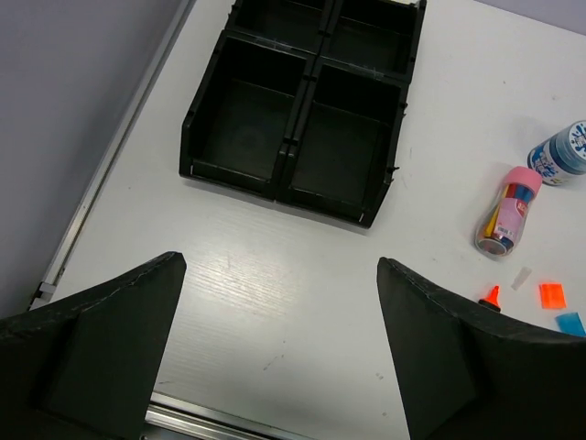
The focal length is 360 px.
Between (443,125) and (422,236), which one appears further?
(443,125)

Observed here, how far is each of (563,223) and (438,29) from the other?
34.9cm

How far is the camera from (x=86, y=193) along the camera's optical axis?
45.9 cm

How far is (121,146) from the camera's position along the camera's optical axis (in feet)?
1.57

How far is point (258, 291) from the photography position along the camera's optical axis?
43.4 cm

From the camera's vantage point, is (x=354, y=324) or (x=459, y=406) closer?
(x=459, y=406)

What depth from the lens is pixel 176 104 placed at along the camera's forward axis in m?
0.49

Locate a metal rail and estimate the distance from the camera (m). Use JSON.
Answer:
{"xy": [73, 238], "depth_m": 0.436}

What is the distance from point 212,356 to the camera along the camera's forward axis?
0.41 metres

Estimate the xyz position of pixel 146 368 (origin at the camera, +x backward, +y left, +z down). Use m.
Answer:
(-0.116, 0.047, 0.047)

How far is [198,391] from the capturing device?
398 mm

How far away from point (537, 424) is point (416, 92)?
54.6 cm

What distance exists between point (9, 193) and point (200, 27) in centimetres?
34.4

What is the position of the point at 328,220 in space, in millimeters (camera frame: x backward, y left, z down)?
(-466, -45, -4)

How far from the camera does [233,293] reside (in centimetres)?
43.0

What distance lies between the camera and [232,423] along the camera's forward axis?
393 mm

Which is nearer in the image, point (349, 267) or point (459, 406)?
point (459, 406)

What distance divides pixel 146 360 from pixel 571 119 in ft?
2.21
